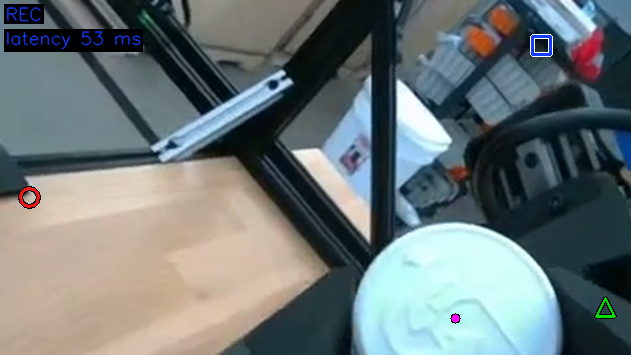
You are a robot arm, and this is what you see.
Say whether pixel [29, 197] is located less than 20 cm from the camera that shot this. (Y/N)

N

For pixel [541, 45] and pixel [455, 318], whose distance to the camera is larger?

Pixel [541, 45]

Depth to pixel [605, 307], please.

8.0 cm

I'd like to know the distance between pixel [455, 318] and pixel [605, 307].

2.2 cm

